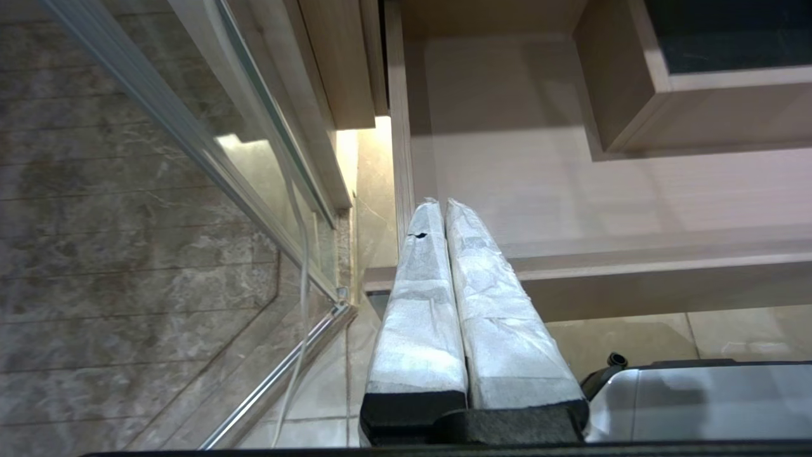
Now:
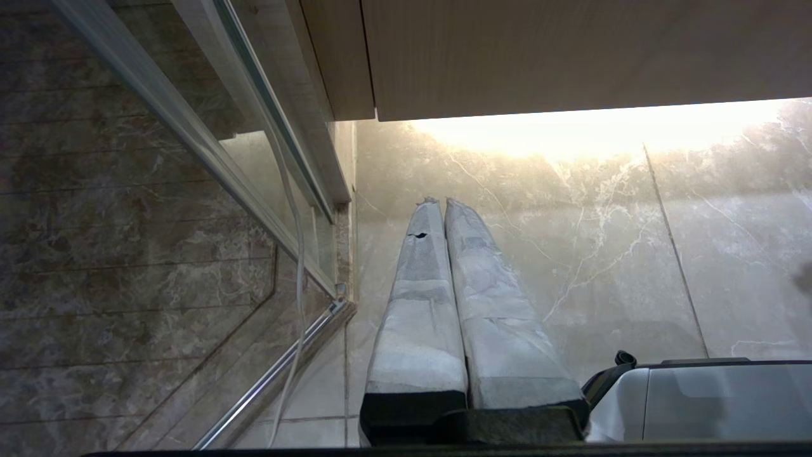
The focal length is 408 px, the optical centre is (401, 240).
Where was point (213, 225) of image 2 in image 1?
[217, 230]
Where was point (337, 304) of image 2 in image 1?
[339, 308]
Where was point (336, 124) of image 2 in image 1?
[337, 133]
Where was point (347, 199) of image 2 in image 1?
[348, 205]
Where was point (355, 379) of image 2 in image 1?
[356, 381]
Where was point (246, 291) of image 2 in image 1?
[250, 295]
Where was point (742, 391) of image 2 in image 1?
[728, 391]
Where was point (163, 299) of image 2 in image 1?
[169, 303]
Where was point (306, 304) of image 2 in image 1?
[309, 307]
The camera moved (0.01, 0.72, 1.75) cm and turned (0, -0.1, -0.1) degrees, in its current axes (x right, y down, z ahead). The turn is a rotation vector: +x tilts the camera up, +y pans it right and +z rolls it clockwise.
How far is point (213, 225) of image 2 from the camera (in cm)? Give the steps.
Same point in image 1: (217, 230)
Lens distortion: small
Without the rotation = (217, 230) rotated by (0, 0.1, 0.1) degrees = (218, 230)
Parallax in x = 218 − 213 = 5 px, too small to triangulate
Depth by eye ≈ 71.4 cm
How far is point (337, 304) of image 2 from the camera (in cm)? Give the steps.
Same point in image 1: (339, 308)
Lens distortion: small
Without the rotation = (339, 308) rotated by (0, 0.1, 0.1) degrees = (340, 308)
Parallax in y = 308 − 304 = 4 px, too small to triangulate
Depth by eye ≈ 63.6 cm
